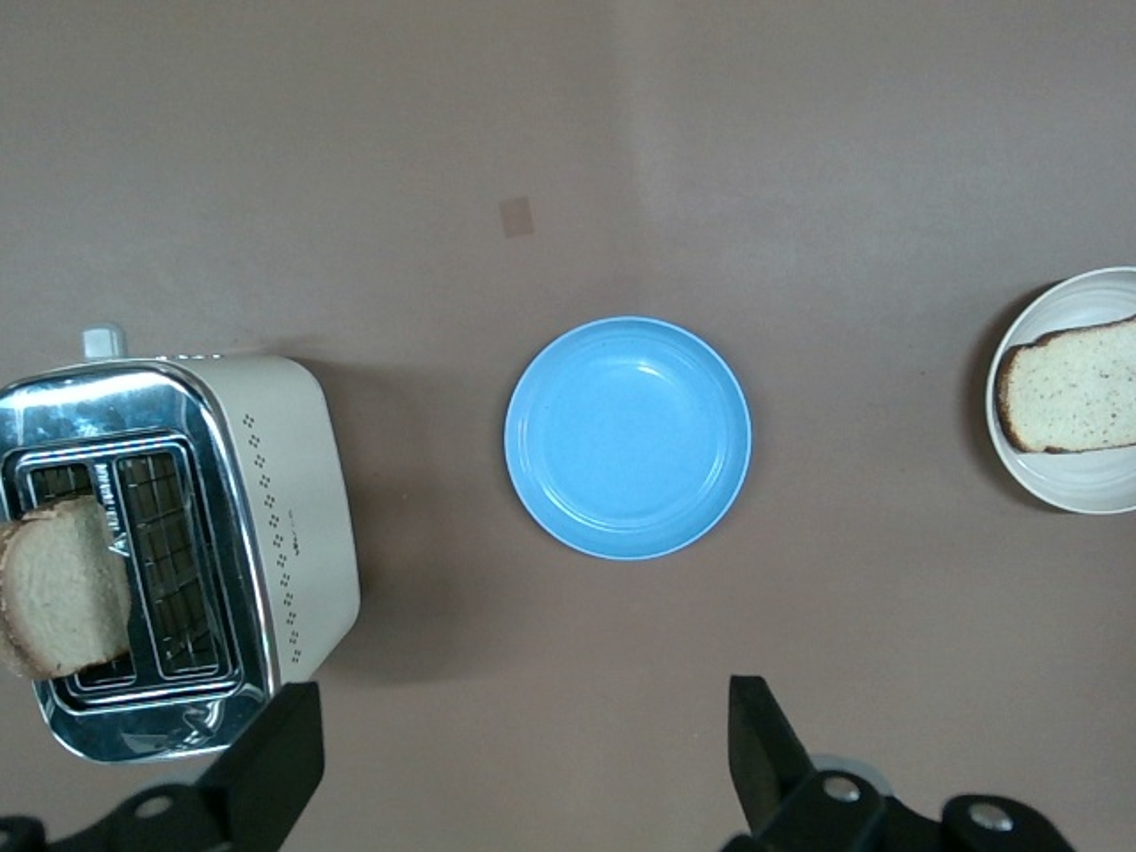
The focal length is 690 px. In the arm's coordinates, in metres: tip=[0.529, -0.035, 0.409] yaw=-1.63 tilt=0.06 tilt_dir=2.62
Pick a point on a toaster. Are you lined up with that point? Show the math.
Toaster: at (206, 457)
Spot straight below the gripper: (574, 439)
Gap right in the picture ≈ -0.210 m
Gap up in the picture ≈ 0.019 m (as if seen from straight overhead; perspective puts the point's pixel below the landing spot)
Picture right, in the arm's axes = (cos(yaw), sin(yaw)) = (cos(-1.63), sin(-1.63)) = (-0.059, -0.998)
Picture up, in the arm's axes = (-sin(yaw), cos(yaw)) = (0.998, -0.059)
Move = gap right * picture right + gap up * picture up = -0.210 * (-0.059, -0.998) + 0.019 * (0.998, -0.059) = (0.031, 0.208) m
New position = tip + move = (0.529, -0.035) + (0.031, 0.208) = (0.560, 0.173) m
Length of the move = sqrt(0.031^2 + 0.208^2) = 0.210 m
Lined up (within 0.02 m)? 0.210 >= 0.02, so no
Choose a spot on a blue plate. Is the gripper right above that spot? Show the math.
Blue plate: at (629, 416)
Spot straight below the gripper: (574, 439)
Gap right in the picture ≈ 0.045 m
Gap up in the picture ≈ 0.019 m
Picture right, in the arm's axes = (cos(yaw), sin(yaw)) = (cos(-1.63), sin(-1.63)) = (-0.059, -0.998)
Picture up, in the arm's axes = (-sin(yaw), cos(yaw)) = (0.998, -0.059)
Move = gap right * picture right + gap up * picture up = 0.045 * (-0.059, -0.998) + 0.019 * (0.998, -0.059) = (0.016, -0.046) m
New position = tip + move = (0.529, -0.035) + (0.016, -0.046) = (0.545, -0.081) m
Length of the move = sqrt(0.016^2 + (-0.046)^2) = 0.049 m
Lined up (within 0.02 m)? 0.049 >= 0.02, so no
